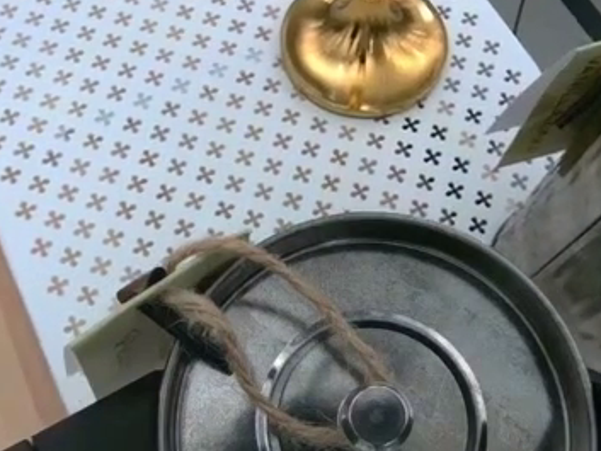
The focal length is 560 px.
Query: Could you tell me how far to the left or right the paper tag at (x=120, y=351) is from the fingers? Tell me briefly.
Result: Estimate: 45 mm left.
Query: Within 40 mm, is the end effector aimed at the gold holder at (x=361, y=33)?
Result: No
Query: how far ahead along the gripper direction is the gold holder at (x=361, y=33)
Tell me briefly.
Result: 128 mm.
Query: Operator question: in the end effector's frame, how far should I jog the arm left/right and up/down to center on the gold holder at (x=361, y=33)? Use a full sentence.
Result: It's 7 mm right and 76 mm up in the gripper's frame.
